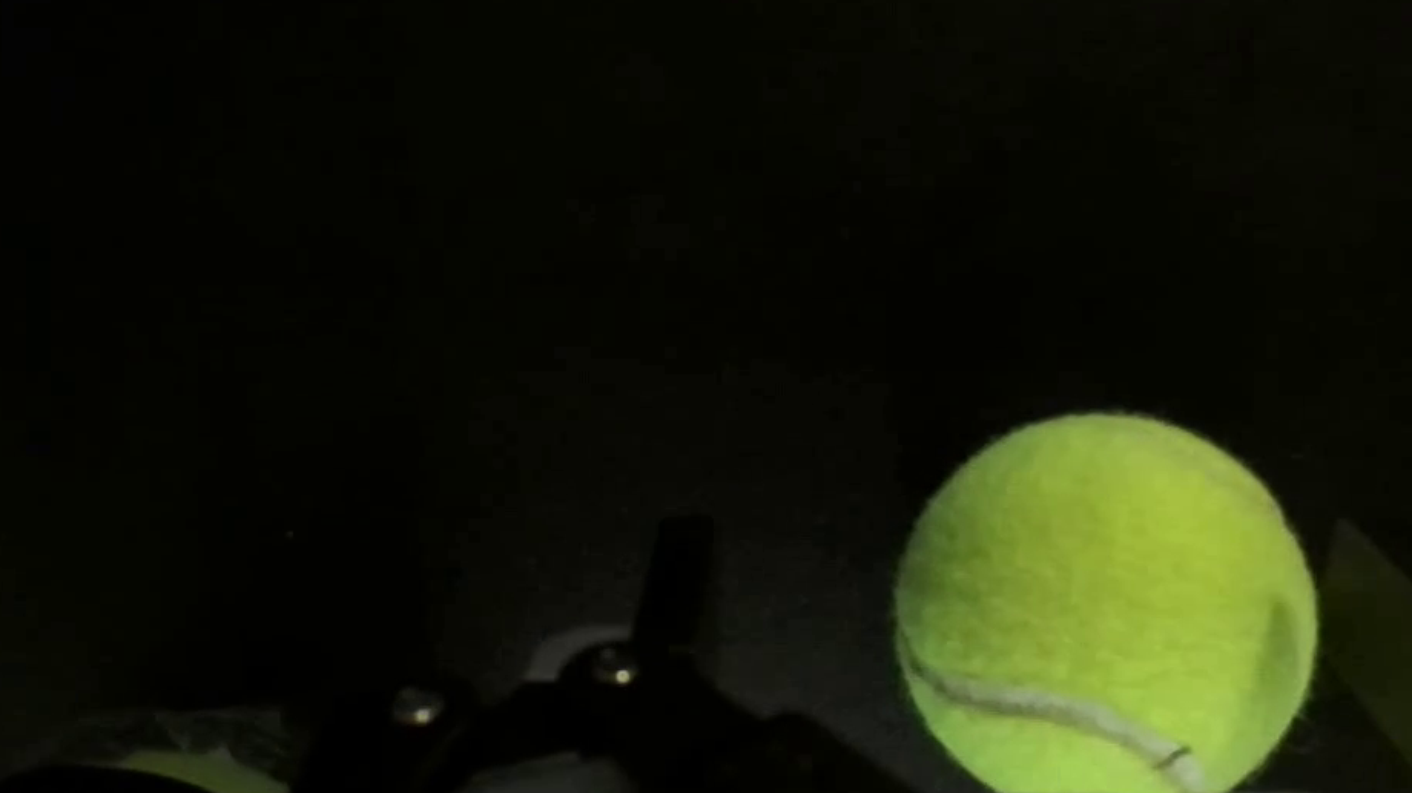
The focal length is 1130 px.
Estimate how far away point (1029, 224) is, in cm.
21.6
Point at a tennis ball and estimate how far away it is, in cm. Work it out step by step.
Pixel: (1101, 589)
Endpoints: (895, 608), (1314, 608)
Apparent size = 1314 - 895 = 419 px
Actual size: about 6.4 cm
Distance from the camera = focal length * actual size / apparent size = 1130 * 6.4 / 419 = 17.3 cm
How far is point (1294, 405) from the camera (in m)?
0.223
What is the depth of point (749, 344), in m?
0.218
